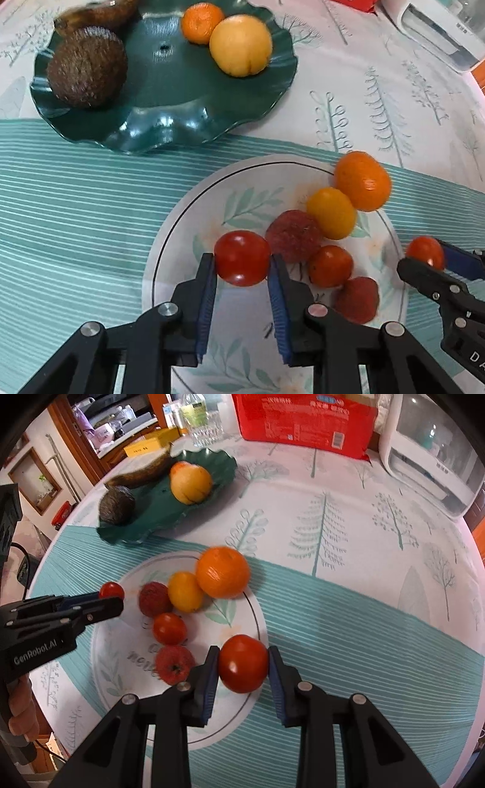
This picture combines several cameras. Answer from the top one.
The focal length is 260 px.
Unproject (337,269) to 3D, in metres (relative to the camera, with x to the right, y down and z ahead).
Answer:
(0.059, 0.045, 0.147)

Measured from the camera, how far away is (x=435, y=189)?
8.69 inches

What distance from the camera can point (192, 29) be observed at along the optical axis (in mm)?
186

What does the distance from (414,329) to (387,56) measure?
13.95 inches

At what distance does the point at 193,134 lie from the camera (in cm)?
15.9

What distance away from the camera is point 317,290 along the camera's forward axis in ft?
0.524

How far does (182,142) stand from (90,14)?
134 mm

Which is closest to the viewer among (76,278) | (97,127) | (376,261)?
(76,278)

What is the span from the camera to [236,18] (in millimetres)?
167

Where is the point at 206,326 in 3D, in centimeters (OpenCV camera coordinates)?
(-1.2, 4.4, 8.0)

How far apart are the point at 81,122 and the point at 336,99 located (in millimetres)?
224

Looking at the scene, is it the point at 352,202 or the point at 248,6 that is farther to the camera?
the point at 248,6

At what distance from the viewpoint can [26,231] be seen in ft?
0.431

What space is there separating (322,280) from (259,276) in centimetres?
5.5

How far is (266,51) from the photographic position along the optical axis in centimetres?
17.9

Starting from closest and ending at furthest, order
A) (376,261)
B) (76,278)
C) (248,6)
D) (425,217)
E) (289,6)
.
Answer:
(76,278)
(376,261)
(425,217)
(248,6)
(289,6)

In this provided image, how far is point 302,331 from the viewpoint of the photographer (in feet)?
0.235

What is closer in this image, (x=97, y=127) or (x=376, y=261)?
(x=97, y=127)

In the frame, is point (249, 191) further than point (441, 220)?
No

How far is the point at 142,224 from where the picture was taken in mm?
153

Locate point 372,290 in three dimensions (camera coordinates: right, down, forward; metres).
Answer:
(0.082, 0.059, 0.140)

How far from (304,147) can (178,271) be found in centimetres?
13.2

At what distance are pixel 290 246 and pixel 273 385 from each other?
0.312 ft
